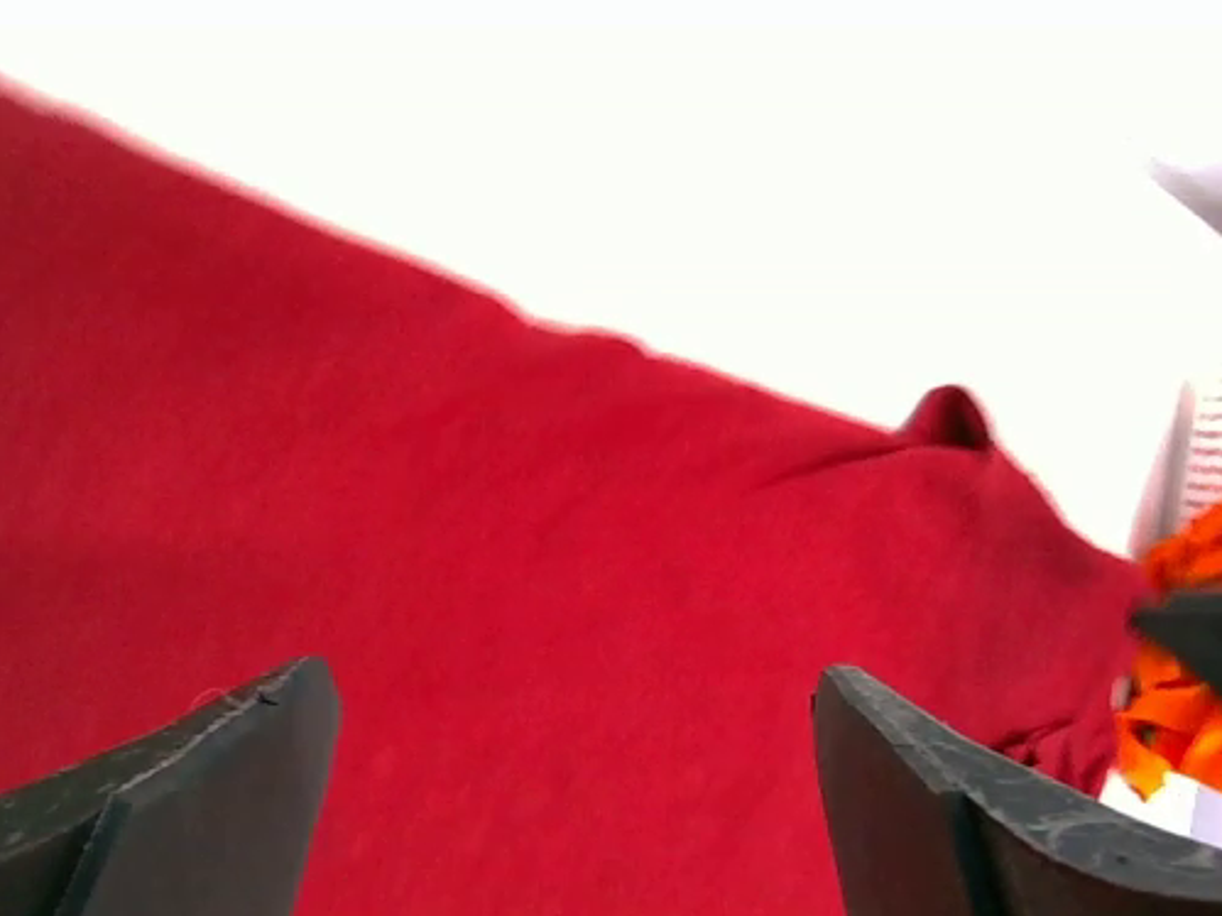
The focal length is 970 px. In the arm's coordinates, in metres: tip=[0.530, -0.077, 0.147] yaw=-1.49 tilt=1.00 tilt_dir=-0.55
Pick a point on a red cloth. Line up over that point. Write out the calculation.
Red cloth: pixel (172, 439)
Spot straight below the gripper: (256, 597)
Gap right in the image ≈ -0.018 m
Gap up in the image ≈ 0.040 m
Image right, in the arm's axes = (cos(yaw), sin(yaw)) = (cos(-1.49), sin(-1.49)) = (0.081, -0.997)
Image up, in the arm's axes = (-sin(yaw), cos(yaw)) = (0.997, 0.081)
Move = gap right * image right + gap up * image up = -0.018 * (0.081, -0.997) + 0.040 * (0.997, 0.081) = (0.038, 0.021) m
New position = tip + move = (0.530, -0.077) + (0.038, 0.021) = (0.568, -0.056) m
Length of the move = sqrt(0.038^2 + 0.021^2) = 0.043 m
Lined up before the move (within 0.02 m)? 0.043 >= 0.02, so no
